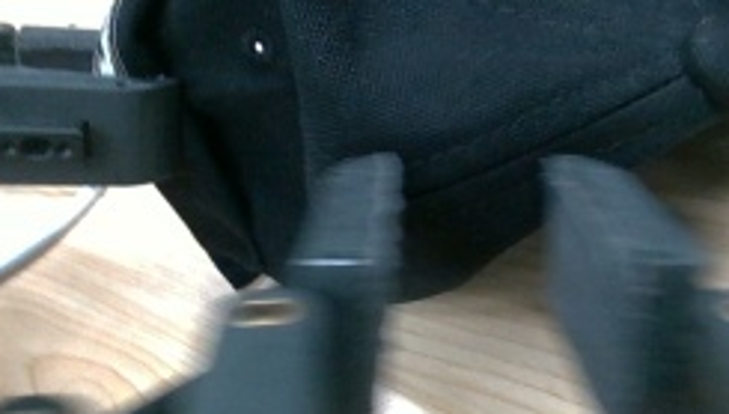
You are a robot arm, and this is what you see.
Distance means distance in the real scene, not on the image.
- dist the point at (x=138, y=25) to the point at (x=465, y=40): 7.2cm
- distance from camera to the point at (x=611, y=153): 11.1cm
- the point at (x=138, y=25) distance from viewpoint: 14.1cm
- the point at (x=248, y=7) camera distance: 12.8cm
